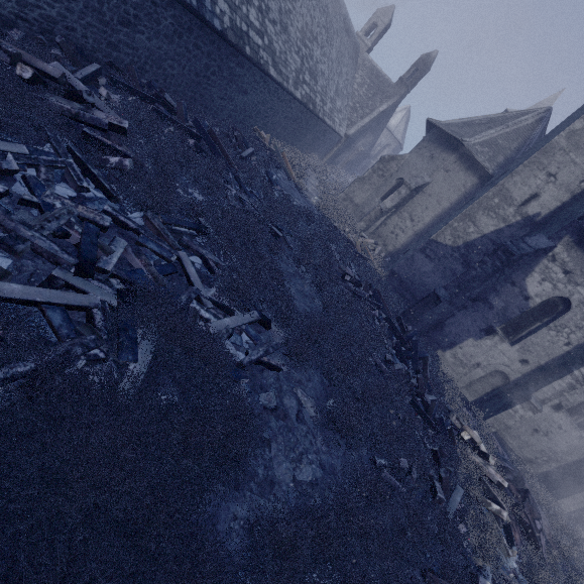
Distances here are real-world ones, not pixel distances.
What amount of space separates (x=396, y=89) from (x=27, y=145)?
33642mm

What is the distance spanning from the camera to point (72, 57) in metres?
7.63

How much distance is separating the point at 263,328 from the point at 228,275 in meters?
1.30

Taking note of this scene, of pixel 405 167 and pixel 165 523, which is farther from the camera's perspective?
pixel 405 167

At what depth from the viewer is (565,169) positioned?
42.8ft

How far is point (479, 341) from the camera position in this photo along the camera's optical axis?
13.5 metres

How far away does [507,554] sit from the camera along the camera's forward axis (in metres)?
7.60

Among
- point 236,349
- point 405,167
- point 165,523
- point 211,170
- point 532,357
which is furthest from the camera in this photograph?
point 405,167

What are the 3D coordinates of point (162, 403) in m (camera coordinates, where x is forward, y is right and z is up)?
(4.01, -1.61, -1.40)

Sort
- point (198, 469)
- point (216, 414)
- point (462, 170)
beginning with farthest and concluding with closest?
point (462, 170) > point (216, 414) > point (198, 469)

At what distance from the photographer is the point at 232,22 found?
1083cm

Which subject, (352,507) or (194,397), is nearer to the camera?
(194,397)

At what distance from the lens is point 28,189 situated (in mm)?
4760

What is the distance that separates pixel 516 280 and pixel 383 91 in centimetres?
2600

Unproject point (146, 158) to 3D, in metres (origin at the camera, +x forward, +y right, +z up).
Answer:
(7.53, -3.36, 3.07)

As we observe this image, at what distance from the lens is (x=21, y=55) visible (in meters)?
5.78

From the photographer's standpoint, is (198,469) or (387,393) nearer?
(198,469)

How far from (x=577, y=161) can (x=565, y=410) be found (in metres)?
10.2

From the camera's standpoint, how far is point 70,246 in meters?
4.73

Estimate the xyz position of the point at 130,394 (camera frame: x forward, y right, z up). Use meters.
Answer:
(3.74, -1.87, -1.20)

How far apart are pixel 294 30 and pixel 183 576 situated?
66.4ft

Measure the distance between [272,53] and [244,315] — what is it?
12957 mm

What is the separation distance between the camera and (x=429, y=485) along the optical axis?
6.74 metres
